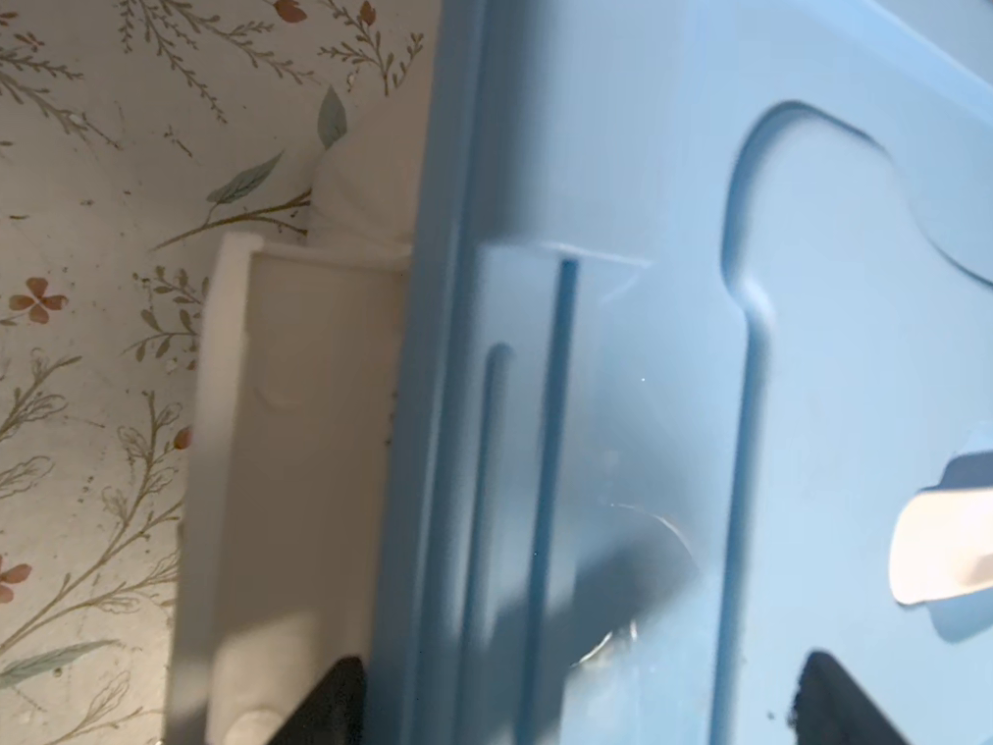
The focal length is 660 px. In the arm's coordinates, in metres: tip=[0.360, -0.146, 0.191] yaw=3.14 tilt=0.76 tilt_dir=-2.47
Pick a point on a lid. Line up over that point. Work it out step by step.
Lid: at (801, 244)
Going straight down, the gripper lands at: (577, 699)
Error right in the picture ≈ 0.044 m
Error up in the picture ≈ 0.062 m
Picture right, in the arm's axes = (cos(yaw), sin(yaw)) = (cos(3.14), sin(3.14)) = (-1.000, 0.002)
Picture up, in the arm's axes = (-sin(yaw), cos(yaw)) = (-0.002, -1.000)
Move = error right · picture right + error up · picture up = 0.044 · (-1.000, 0.002) + 0.062 · (-0.002, -1.000) = (-0.044, -0.062) m
Target = tip + move = (0.360, -0.146) + (-0.044, -0.062) = (0.316, -0.208) m
Length of the move = √((-0.044)² + (-0.062)²) = 0.076 m
Lined up before the move (within 0.02 m)? 0.076 ≥ 0.02, so no
